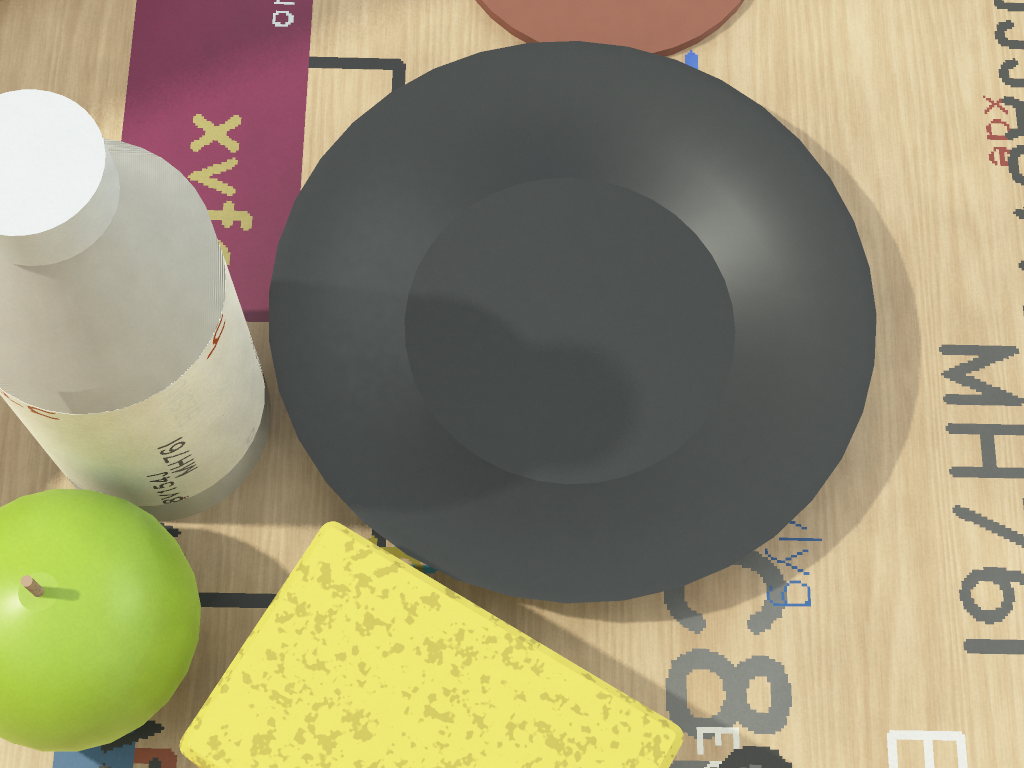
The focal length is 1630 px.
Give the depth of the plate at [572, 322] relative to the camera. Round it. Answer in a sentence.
The z-distance from the camera to the plate at [572, 322] is 0.44 meters.
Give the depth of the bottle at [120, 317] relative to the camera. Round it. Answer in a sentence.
The z-distance from the camera to the bottle at [120, 317] is 0.32 meters.
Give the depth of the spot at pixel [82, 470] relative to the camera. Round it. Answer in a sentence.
The z-distance from the camera to the spot at pixel [82, 470] is 0.38 meters.
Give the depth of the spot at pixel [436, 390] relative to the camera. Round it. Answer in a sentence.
The z-distance from the camera to the spot at pixel [436, 390] is 0.43 meters.
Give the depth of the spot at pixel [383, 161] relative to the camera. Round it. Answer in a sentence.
The z-distance from the camera to the spot at pixel [383, 161] is 0.44 meters.
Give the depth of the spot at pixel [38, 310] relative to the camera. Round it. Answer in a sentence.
The z-distance from the camera to the spot at pixel [38, 310] is 0.31 meters.
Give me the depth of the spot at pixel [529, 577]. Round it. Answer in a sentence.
The distance between the lens and the spot at pixel [529, 577] is 0.40 meters.
